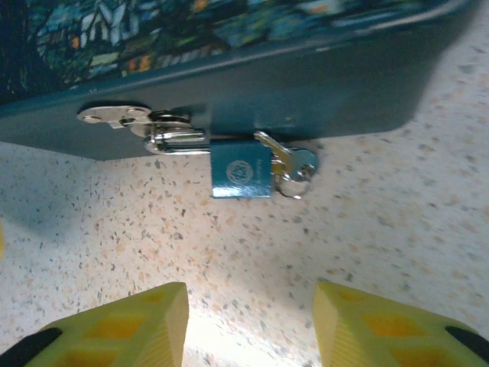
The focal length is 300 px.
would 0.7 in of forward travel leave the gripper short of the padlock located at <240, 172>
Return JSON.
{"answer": true}
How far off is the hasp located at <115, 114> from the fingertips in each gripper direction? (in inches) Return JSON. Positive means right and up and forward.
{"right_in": -1.5, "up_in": 2.1, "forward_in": 0.5}
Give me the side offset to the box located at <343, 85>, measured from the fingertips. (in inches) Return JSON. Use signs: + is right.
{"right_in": 0.9}
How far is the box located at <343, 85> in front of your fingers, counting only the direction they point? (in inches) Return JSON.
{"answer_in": 0.2}
